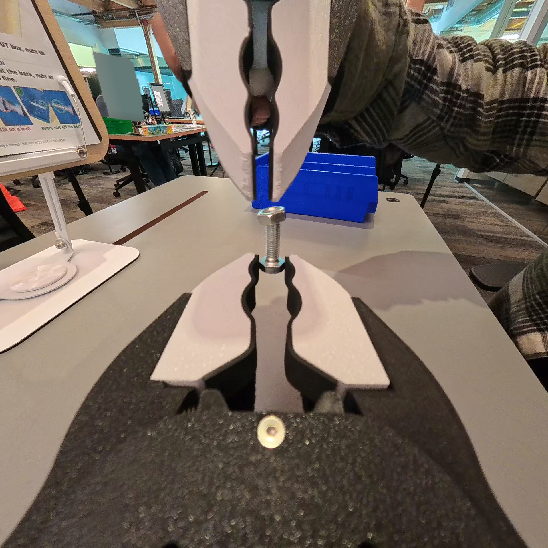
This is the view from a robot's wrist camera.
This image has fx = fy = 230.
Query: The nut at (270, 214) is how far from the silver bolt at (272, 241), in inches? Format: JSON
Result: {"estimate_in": 0.6}
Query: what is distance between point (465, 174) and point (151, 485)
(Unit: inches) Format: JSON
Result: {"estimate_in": 187.9}
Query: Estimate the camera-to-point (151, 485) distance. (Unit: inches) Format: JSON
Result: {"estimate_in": 1.6}
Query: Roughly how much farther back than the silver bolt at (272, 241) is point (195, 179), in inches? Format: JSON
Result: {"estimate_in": 26.1}
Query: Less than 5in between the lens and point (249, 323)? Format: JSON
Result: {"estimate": true}
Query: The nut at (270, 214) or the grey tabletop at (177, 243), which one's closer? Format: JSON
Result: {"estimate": "nut"}
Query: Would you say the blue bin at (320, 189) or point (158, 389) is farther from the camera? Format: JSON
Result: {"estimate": "blue bin at (320, 189)"}
